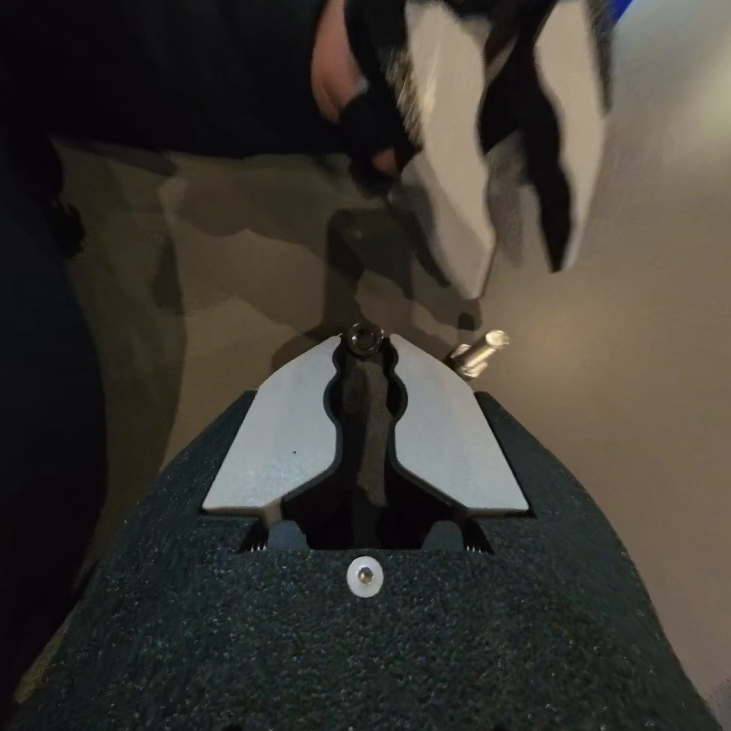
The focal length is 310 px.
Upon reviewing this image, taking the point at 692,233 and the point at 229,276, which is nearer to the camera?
the point at 229,276

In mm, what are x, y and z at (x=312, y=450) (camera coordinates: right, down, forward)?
(-13, 21, 74)

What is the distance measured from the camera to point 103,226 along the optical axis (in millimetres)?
178

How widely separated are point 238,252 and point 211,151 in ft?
0.206

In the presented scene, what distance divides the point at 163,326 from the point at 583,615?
7.57 inches

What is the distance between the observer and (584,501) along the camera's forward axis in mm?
63

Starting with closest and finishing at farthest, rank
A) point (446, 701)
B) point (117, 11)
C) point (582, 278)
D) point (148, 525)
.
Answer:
point (446, 701)
point (148, 525)
point (117, 11)
point (582, 278)

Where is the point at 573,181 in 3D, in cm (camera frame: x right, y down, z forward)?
(8.2, -7.2, 12.1)

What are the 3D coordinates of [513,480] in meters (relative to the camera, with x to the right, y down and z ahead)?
(0.032, 0.025, 0.067)

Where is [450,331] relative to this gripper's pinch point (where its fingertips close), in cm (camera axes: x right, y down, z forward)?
(4.8, -0.8, 2.8)

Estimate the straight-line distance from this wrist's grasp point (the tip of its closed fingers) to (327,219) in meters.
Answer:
0.093

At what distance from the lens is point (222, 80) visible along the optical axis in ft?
0.483

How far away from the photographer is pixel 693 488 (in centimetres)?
15.2

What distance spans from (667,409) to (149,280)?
28.9 centimetres

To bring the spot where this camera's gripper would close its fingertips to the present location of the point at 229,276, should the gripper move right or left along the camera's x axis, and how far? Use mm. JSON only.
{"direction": "left", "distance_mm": 77}

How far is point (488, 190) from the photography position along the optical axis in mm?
194

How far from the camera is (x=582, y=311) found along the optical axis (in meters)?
0.177

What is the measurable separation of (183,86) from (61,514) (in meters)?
0.198

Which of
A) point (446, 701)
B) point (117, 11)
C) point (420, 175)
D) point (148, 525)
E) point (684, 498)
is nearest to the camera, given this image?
point (446, 701)

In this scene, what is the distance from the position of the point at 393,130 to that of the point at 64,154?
0.697 feet

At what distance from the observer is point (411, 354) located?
0.364 ft

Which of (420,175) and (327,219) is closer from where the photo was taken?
(420,175)

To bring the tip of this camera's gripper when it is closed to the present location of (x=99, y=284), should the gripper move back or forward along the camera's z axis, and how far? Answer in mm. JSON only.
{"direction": "forward", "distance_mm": 26}

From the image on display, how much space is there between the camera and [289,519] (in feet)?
0.212

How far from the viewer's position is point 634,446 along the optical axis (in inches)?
6.19

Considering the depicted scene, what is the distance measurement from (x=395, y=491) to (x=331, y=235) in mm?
158

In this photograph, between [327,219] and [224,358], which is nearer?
[224,358]
